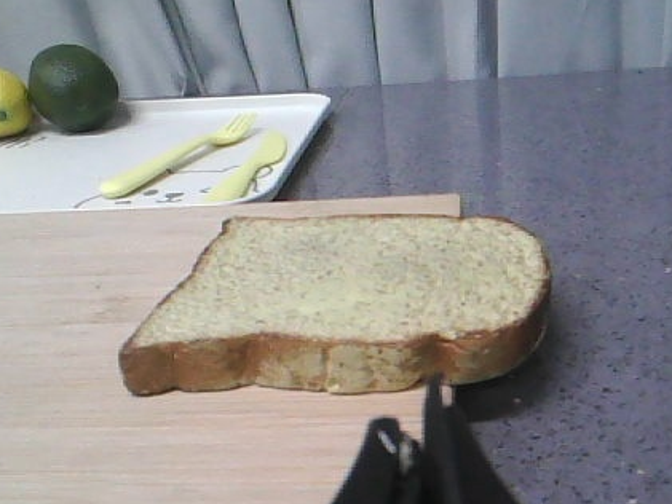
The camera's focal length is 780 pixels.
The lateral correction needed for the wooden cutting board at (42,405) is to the left.
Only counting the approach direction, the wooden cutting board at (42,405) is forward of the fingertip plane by one hundred thirty-two millimetres.
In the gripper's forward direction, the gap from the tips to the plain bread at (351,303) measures one hundred fifty-four millimetres.
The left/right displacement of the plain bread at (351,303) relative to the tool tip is twenty-two millimetres left.
